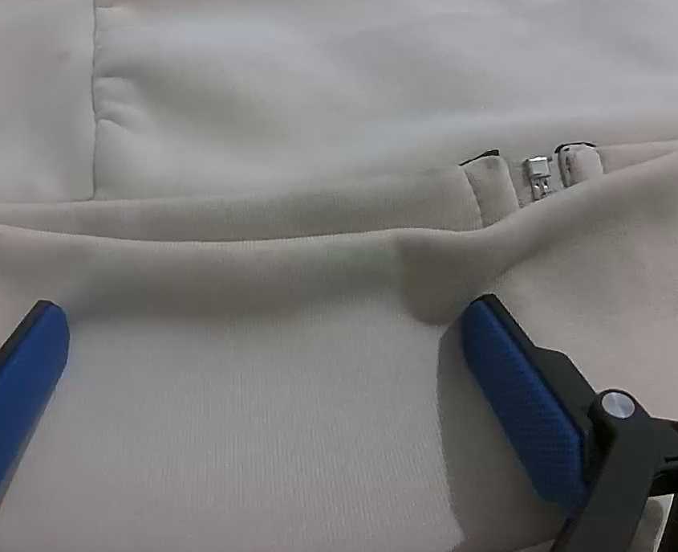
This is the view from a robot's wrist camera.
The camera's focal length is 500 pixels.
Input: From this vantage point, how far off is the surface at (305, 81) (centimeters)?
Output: 14.4 centimeters
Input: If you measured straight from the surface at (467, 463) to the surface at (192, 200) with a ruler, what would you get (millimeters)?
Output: 88 millimeters
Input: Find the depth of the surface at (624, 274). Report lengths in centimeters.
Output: 11.8 centimeters
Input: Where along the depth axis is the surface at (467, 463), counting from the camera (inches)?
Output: 4.0 inches
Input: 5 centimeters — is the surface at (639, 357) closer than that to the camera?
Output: no
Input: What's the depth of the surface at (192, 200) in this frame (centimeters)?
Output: 11.2 centimeters
